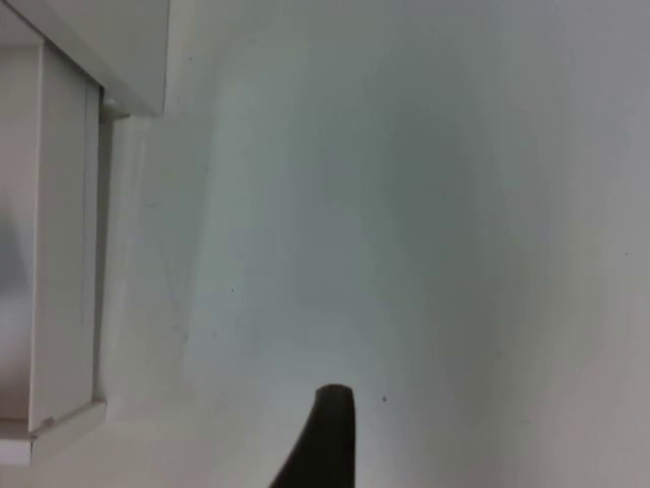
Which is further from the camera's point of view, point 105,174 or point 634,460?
point 105,174

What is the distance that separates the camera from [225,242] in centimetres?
34.5

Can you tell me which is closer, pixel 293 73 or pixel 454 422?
pixel 454 422

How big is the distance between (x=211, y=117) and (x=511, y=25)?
0.573 feet

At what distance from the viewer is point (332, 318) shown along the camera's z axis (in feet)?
1.098

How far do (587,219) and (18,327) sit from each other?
31.6cm

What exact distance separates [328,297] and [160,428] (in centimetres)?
11.4

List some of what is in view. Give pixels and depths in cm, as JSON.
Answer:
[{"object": "cabinet", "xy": [91, 50], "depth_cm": 27.3}, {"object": "bare worktop", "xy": [406, 203], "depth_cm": 33.9}]

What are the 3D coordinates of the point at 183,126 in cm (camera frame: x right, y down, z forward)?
(-8.0, -7.7, 35.5)

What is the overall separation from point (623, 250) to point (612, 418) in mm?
86

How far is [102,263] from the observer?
35.0 cm

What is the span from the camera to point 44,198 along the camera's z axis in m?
0.280

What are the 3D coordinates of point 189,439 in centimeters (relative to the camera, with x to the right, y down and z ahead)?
(-7.2, 9.5, 33.3)

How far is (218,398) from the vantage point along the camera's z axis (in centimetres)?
33.5

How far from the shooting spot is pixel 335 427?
0.320 ft

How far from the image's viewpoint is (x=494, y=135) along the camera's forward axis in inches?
13.37

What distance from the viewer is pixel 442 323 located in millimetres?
330
